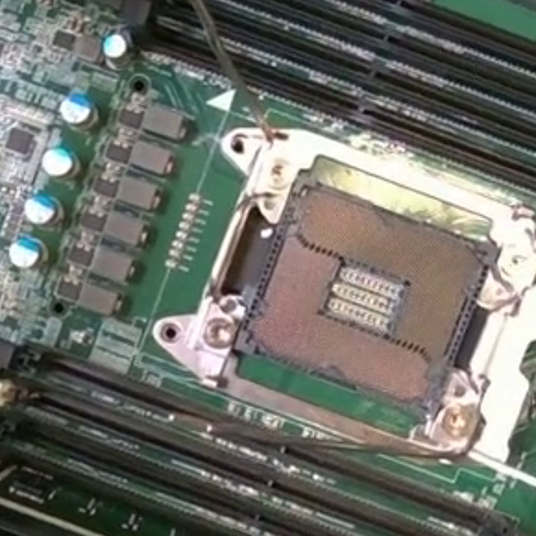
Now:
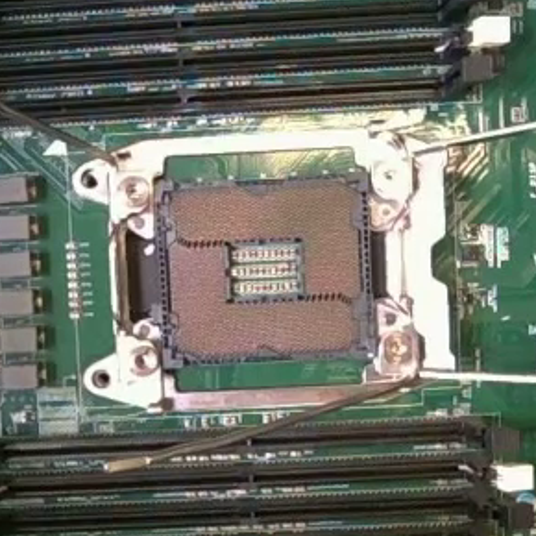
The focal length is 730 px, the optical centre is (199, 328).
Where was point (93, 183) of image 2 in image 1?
[239, 149]
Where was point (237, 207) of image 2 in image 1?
[365, 229]
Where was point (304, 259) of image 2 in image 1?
[404, 303]
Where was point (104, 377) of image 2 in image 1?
[173, 333]
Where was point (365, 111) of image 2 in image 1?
[517, 192]
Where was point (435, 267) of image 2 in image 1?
[523, 361]
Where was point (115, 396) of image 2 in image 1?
[176, 354]
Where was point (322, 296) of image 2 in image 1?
[406, 344]
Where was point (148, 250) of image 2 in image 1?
[265, 233]
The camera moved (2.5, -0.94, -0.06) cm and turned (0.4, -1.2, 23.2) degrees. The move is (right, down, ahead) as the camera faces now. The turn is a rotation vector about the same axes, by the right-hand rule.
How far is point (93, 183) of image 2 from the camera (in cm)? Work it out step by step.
In image 1: (239, 149)
Lens distortion: small
With the camera's turn undone = (239, 149) rotated by (-0.4, 1.2, -23.2) degrees = (181, 150)
Disparity in x = 181 - 93 = 88 px
Pixels from centre = 181 - 199 = -18 px
Depth = (focal length × move right - pixels from centre × move ahead) / disparity = (730 × 2.5 - (-18) × (-0.06)) / 88 = (1825 - 1.08) / 88 = 1823.92 / 88 = 20.7 cm
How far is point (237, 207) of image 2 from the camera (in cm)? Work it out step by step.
In image 1: (365, 229)
Lens distortion: small
With the camera's turn undone = (365, 229) rotated by (-0.4, 1.2, -23.2) degrees = (329, 173)
Disparity in x = 329 - 237 = 92 px
Pixels from centre = 329 - 199 = 130 px
Depth = (focal length × move right - pixels from centre × move ahead) / disparity = (730 × 2.5 - 130 × (-0.06)) / 92 = (1825 - (-7.8)) / 92 = 1832.8 / 92 = 19.9 cm
